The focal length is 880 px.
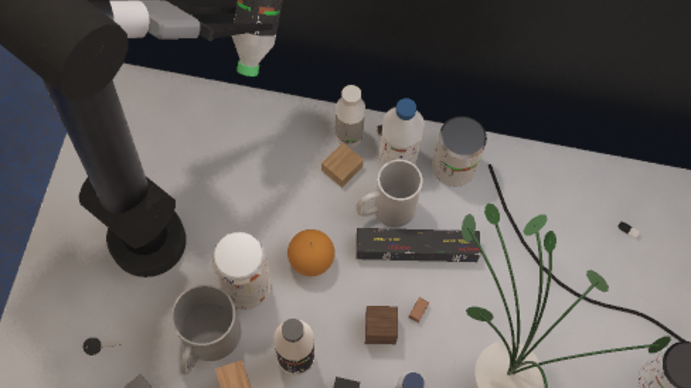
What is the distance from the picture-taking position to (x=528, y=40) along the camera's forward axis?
1348 millimetres

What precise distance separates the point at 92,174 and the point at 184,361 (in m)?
0.304

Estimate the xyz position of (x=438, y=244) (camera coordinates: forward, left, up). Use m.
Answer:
(1.367, -0.145, -0.078)

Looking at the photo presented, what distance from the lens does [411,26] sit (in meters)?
1.376

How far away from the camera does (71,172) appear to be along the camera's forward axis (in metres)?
1.442

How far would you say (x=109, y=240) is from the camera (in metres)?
1.358

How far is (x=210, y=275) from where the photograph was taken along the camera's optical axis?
1.374m

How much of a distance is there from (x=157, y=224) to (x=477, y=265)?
50.1 centimetres

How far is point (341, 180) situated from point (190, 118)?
284 mm

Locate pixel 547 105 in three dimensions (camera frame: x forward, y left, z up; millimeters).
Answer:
(1499, -342, 150)

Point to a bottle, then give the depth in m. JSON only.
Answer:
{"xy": [350, 116], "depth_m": 1.380}

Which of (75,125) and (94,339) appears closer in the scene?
(75,125)

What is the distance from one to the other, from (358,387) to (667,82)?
2.196ft

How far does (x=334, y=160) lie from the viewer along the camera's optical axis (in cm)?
143.0

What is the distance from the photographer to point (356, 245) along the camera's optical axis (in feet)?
4.583

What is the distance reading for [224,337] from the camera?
48.85 inches
